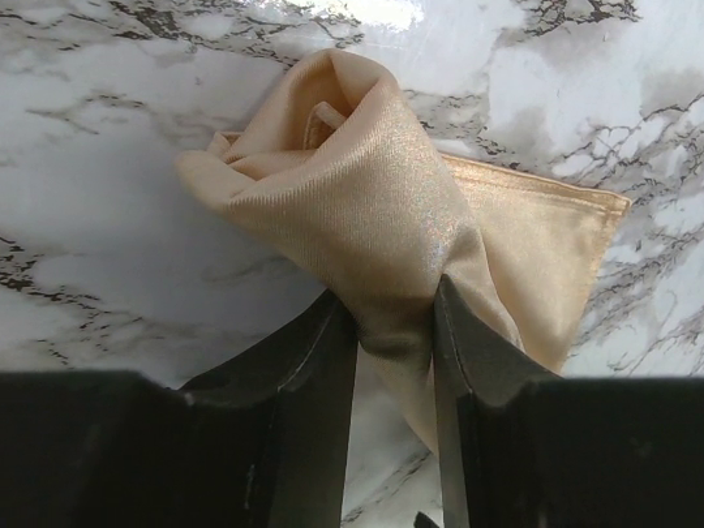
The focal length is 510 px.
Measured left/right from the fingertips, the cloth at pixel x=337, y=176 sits 0.01 m to the left.
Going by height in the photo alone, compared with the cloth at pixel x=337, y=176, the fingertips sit lower.
